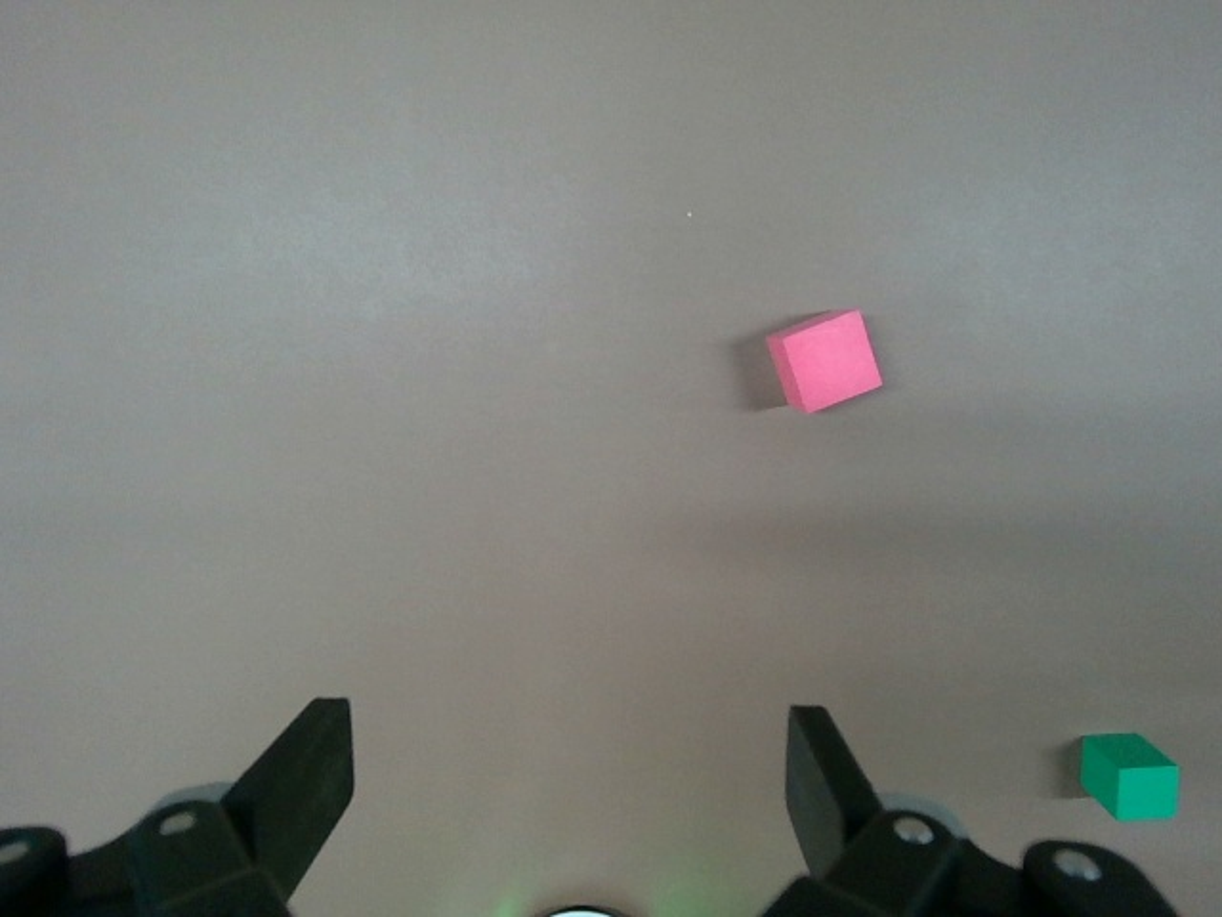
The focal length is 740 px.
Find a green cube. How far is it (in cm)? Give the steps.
Pixel: (1129, 776)
Endpoints: (1130, 734), (1130, 820)
Size in pixels = 820 − 734 = 86 px
Real size ≈ 7.1 cm
Distance = focal length × real size / size in pixels = 740 × 7.1 / 86 = 61.1 cm
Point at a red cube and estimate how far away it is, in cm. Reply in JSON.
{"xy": [827, 363], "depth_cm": 53.7}
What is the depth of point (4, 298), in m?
0.59
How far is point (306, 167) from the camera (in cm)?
57.3
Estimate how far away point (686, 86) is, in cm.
55.8
